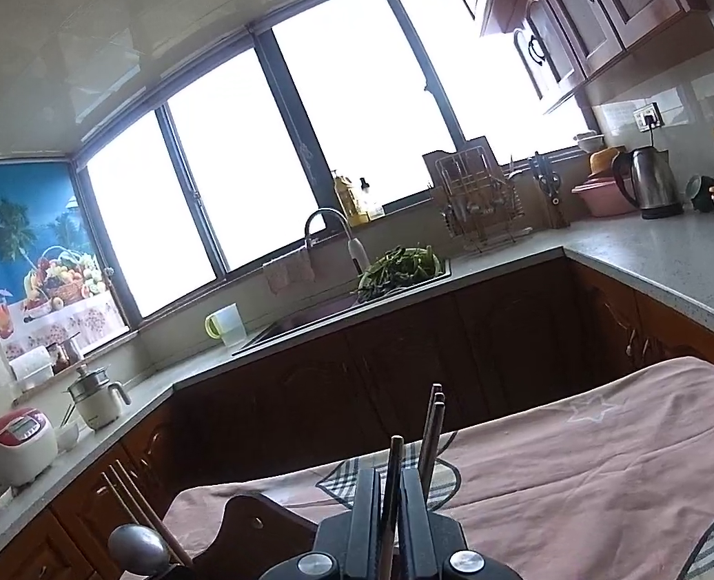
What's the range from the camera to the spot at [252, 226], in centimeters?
205 centimeters
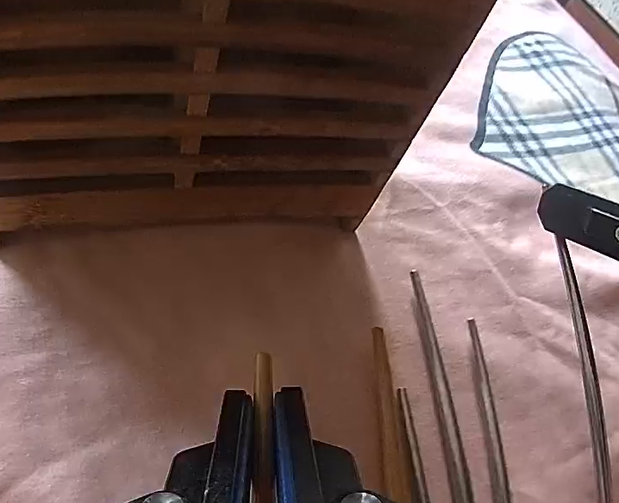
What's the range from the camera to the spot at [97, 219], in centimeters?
16 centimeters
